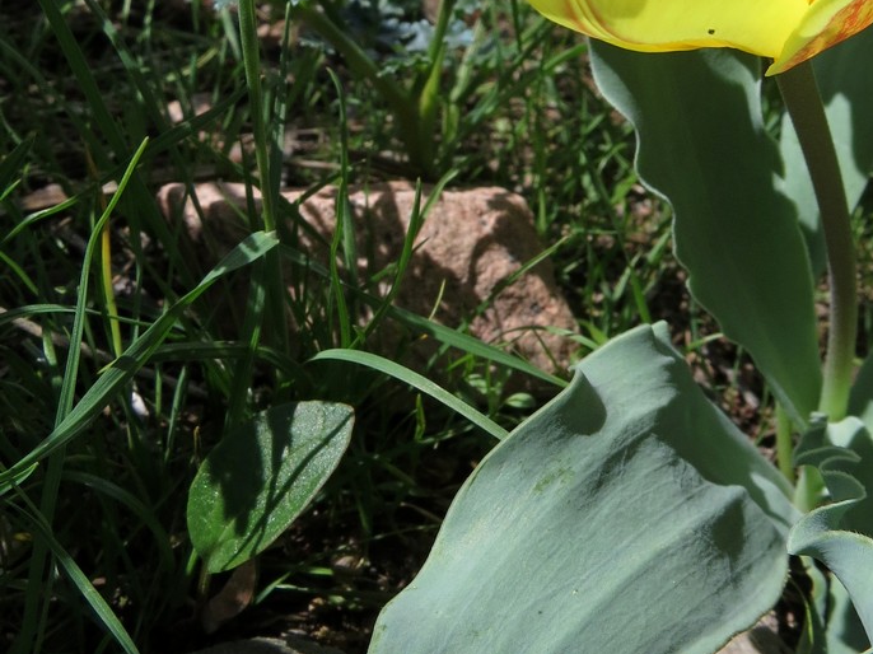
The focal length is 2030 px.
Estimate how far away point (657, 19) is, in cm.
18.4
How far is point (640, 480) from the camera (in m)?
0.211
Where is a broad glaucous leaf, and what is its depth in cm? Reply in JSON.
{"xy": [542, 630], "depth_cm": 19.9}
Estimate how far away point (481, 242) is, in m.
0.276
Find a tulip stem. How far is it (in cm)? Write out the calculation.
Location: (831, 228)
Edge pixels: (806, 64), (841, 420)
Span in pixels = sqrt((841 - 806)^2 + (420 - 64)^2) = 358 px
Actual span: about 4.0 cm
Depth = focal length * actual span / span in pixels = 2030 * 4.0 / 358 = 22.7 cm
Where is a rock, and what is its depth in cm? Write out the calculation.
Location: (440, 264)
Edge pixels: (163, 188), (569, 309)
Span in pixels = sqrt((569 - 163)^2 + (309 - 188)^2) = 424 px
Actual span: about 5.7 cm
Depth = focal length * actual span / span in pixels = 2030 * 5.7 / 424 = 27.3 cm
